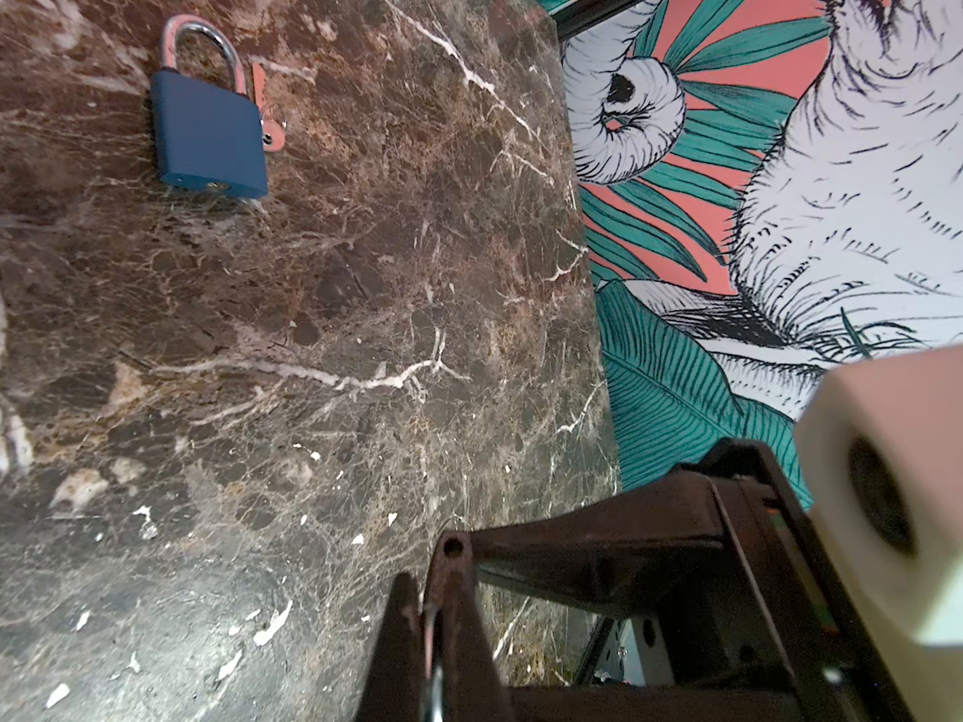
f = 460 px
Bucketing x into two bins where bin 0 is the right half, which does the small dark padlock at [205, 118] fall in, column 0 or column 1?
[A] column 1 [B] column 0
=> A
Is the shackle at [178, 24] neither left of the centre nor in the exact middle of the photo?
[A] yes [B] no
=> B
